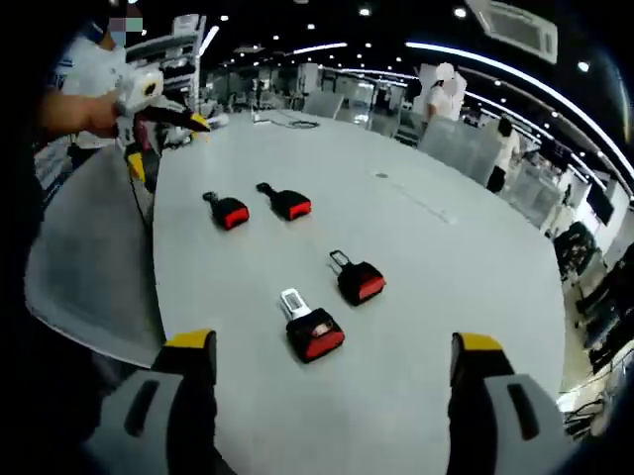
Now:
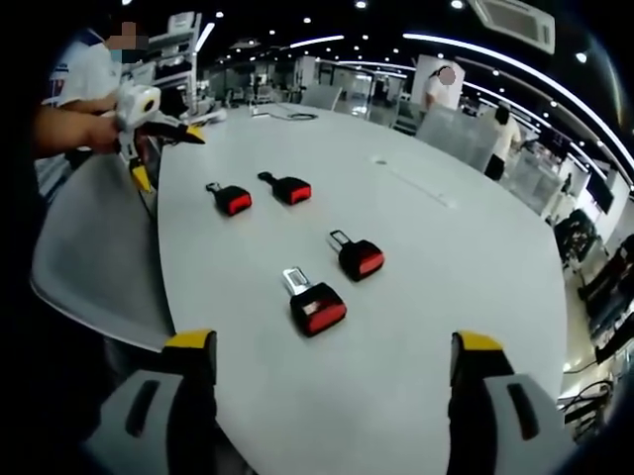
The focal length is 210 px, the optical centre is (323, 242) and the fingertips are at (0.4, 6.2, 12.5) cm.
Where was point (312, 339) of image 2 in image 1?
[309, 365]
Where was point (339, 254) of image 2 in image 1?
[338, 276]
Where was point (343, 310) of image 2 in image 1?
[341, 337]
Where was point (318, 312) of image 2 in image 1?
[315, 338]
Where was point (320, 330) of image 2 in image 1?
[317, 356]
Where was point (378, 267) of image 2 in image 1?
[378, 291]
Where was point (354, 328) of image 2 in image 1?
[352, 354]
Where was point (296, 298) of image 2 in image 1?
[293, 323]
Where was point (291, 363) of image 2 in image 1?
[288, 389]
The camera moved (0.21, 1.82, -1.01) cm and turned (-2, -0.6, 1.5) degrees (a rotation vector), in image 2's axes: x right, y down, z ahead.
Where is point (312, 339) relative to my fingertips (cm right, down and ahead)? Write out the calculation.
In image 1: (309, 365)
Lens distortion: too large to triangulate
Estimated depth ≈ 20.9 cm
Right of the camera ≈ -1.2 cm
Down from the camera ≈ 10.5 cm
Offset = (right, down, depth) − fingertips = (-1.2, 10.5, 20.9) − (0.4, 6.2, 12.5) = (-1.6, 4.3, 8.4) cm
Between the fingers? no
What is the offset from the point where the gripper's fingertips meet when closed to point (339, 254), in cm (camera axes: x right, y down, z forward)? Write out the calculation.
In image 1: (338, 276)
Lens distortion: small
Without the rotation = (338, 276) rotated by (2, 0.6, -1.5) degrees = (341, 268)
Parallax in y = 268 − 254 = 14 px
Pixels from centre = 268 − 242 = 26 px
Depth = (focal length × move down − pixels from centre × move ahead) / parallax = (210 × 1.82 − 26 × (-1.01)) / 14 = (382.2 − (-26.26)) / 14 = 408.46 / 14 = 29.2 cm
Right of the camera = (x − centre x) × depth / focal length = (339 − 323) × 29.2 / 210 = 2.2 cm
Down from the camera = (y − centre y) × depth / focal length = (254 − 242) × 29.2 / 210 = 1.7 cm
Offset = (right, down, depth) − fingertips = (2.2, 1.7, 29.2) − (0.4, 6.2, 12.5) = (1.8, -4.5, 16.7) cm
Between the fingers? no
